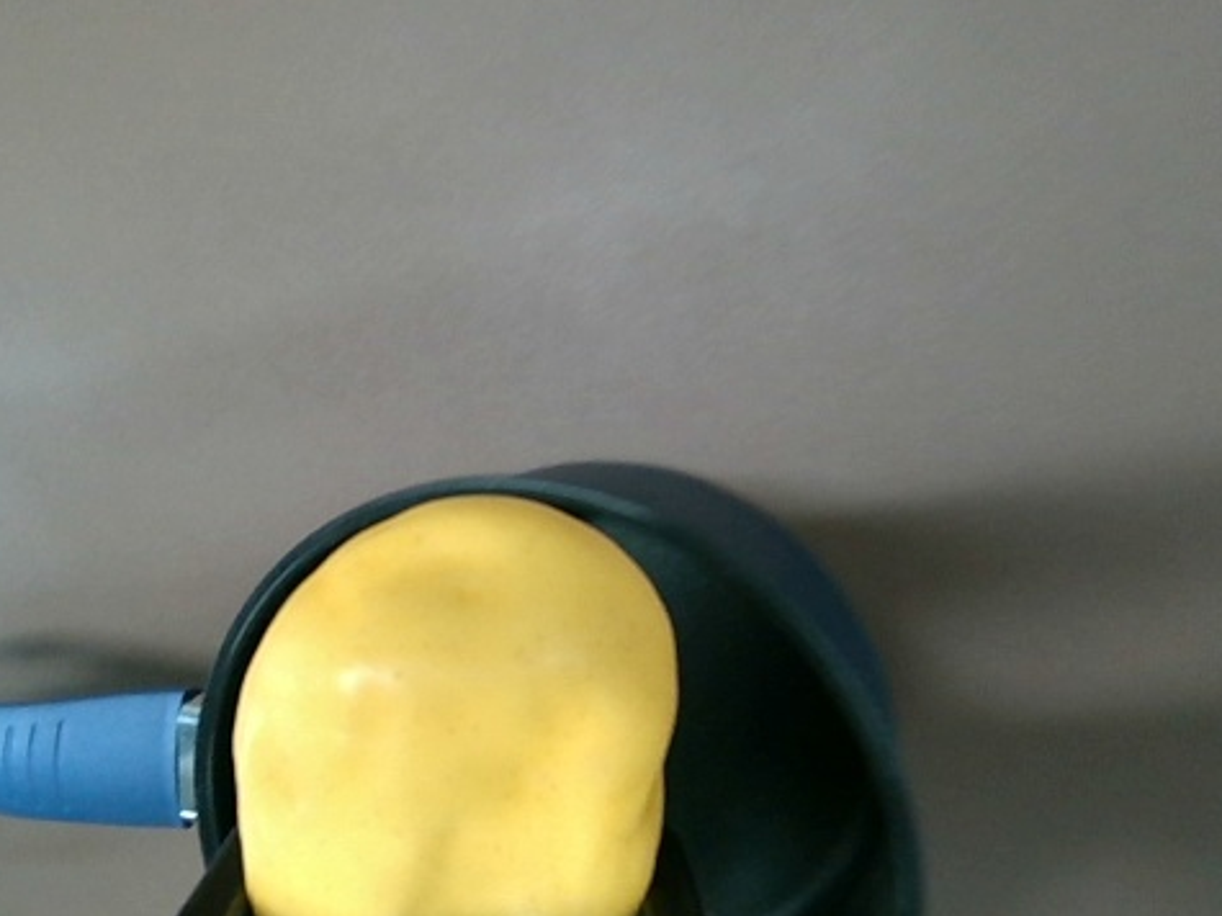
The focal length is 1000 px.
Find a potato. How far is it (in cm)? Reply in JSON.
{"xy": [456, 708], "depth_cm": 12.2}
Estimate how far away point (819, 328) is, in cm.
26.3
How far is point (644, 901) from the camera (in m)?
0.13
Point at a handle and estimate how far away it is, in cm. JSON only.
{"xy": [78, 760], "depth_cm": 25.7}
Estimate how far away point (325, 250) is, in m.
0.31
